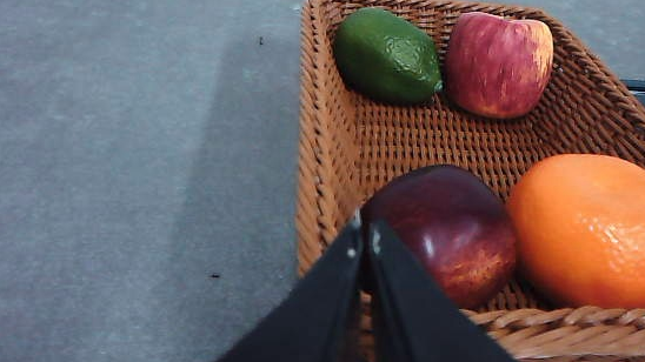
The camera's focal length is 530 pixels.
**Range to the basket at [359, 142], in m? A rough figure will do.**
It's about 0.34 m away.

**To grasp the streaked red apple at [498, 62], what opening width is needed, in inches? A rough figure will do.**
Maybe 3 in.

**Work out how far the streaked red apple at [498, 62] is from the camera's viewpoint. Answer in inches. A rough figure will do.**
Depth: 13 in.

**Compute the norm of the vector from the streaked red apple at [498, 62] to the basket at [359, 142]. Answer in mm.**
I'd say 101 mm.

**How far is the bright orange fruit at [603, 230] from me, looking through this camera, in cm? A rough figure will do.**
Looks like 21 cm.

